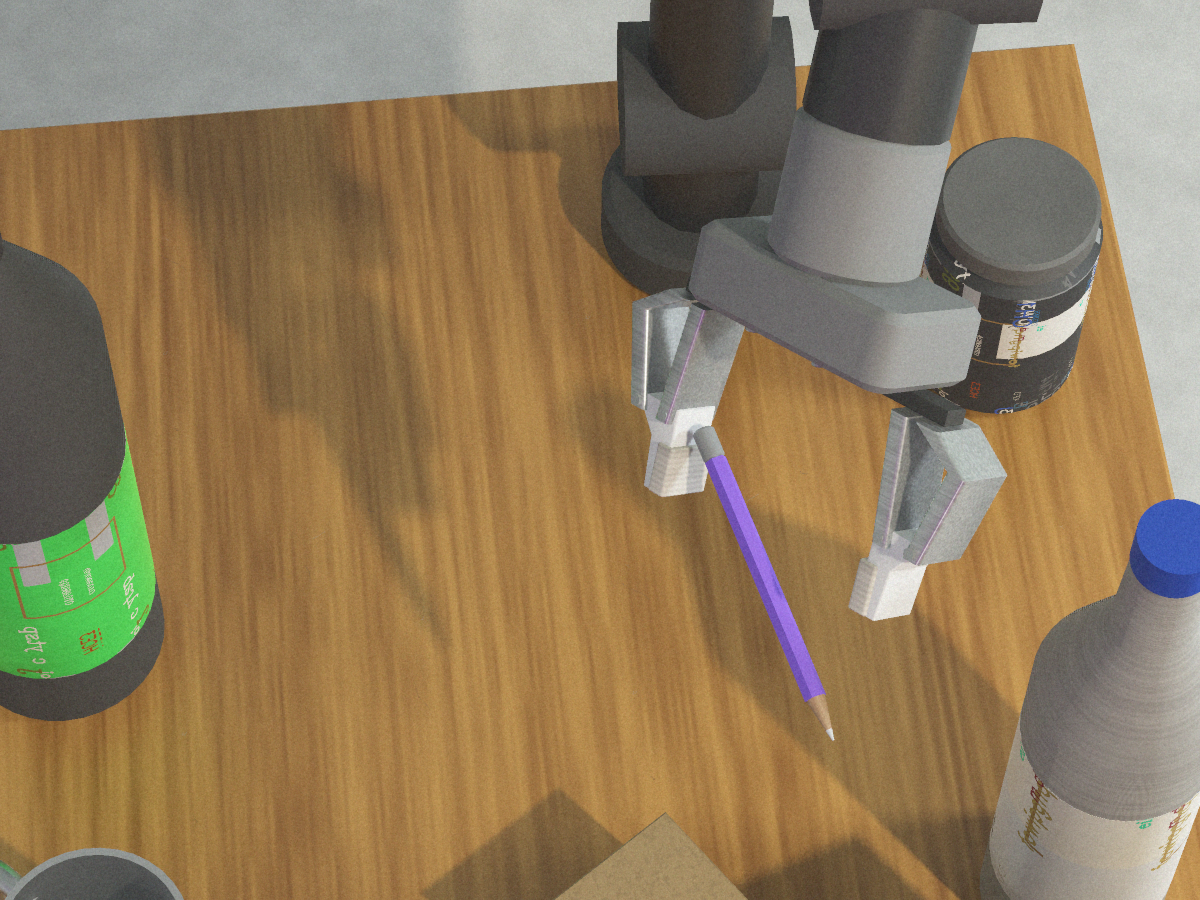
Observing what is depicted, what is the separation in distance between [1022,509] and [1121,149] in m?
1.043

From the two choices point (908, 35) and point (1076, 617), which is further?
point (1076, 617)

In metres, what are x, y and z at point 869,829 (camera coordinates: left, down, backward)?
(-0.114, 0.161, -1.458)

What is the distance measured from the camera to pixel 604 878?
137.4 centimetres

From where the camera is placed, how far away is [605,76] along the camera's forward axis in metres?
2.563

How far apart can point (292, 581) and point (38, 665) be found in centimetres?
13.2

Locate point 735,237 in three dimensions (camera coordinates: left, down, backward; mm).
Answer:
(-48, -76, -1225)

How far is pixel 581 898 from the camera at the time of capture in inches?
53.90

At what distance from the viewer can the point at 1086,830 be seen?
4.296 feet

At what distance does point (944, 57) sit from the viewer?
117.2 cm

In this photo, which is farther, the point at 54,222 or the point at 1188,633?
the point at 54,222

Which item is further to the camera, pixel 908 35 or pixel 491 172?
pixel 491 172

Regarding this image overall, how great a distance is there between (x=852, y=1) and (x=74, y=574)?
1.385 ft

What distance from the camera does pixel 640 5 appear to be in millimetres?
2598

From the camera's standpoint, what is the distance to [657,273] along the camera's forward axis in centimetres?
157.4

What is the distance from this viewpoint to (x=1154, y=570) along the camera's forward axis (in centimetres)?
118.3

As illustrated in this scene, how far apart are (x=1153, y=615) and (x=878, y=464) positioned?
0.354 meters
